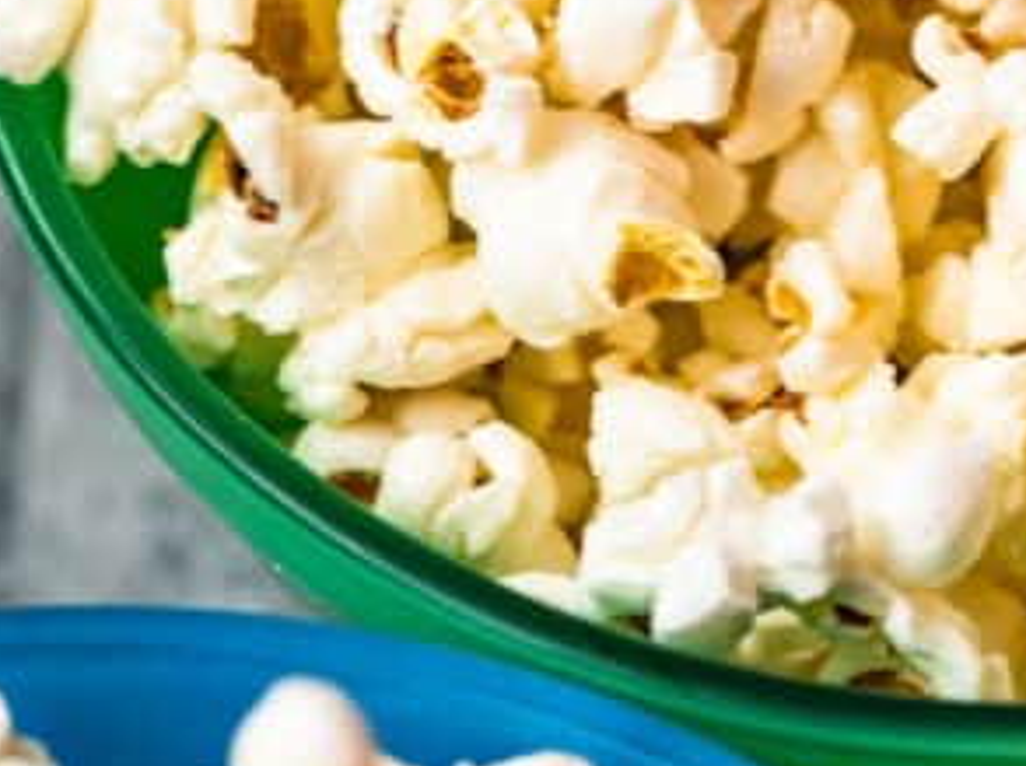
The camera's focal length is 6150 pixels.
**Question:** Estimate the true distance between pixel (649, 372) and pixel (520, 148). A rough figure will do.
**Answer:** 0.03 m.

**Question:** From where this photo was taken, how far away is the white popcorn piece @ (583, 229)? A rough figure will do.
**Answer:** 0.61 m.

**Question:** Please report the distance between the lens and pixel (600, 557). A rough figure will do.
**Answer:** 0.61 m.

